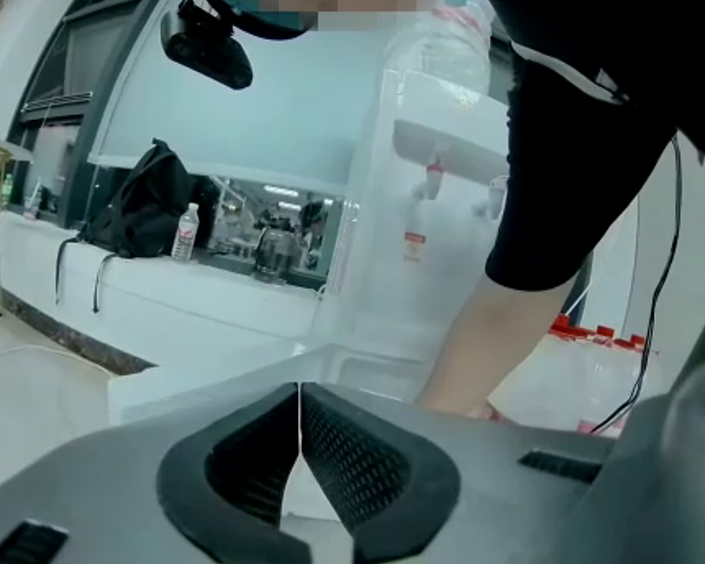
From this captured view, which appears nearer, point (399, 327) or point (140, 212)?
point (399, 327)

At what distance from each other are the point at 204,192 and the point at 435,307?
3.767ft

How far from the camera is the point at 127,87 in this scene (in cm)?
75.7

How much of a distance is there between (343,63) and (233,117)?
62.2 cm

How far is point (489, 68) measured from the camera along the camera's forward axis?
0.44 metres

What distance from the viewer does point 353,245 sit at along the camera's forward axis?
1.276ft

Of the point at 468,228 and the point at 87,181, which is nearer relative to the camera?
the point at 468,228

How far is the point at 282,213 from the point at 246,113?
1.740 ft

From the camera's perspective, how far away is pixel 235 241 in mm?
1110

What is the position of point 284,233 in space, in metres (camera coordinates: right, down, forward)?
(-0.233, -0.169, 0.822)

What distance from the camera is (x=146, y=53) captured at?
0.74 meters

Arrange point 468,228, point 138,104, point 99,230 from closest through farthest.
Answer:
1. point 468,228
2. point 99,230
3. point 138,104

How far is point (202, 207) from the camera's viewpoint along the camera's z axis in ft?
3.39

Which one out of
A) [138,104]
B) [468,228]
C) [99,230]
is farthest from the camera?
[138,104]

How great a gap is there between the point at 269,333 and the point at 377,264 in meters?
0.45

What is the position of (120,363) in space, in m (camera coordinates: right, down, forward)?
(-0.833, 0.326, 0.648)

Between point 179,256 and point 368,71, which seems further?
point 368,71

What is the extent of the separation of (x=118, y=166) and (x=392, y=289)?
145.9 centimetres

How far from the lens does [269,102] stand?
3.157 feet

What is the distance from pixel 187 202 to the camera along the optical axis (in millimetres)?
833

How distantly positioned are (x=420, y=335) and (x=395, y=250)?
0.15 meters

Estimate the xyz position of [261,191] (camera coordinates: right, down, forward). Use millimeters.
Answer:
(-429, -443, 1085)

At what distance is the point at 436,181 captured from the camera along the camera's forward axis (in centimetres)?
39.2
